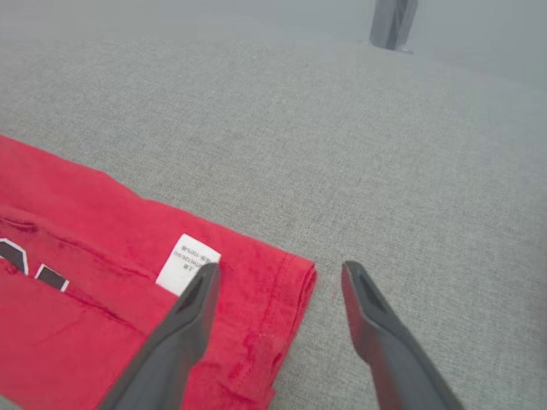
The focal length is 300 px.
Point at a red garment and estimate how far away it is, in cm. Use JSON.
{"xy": [46, 333], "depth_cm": 16.5}
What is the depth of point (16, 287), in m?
0.180
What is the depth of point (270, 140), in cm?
24.3
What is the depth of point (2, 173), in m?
0.207
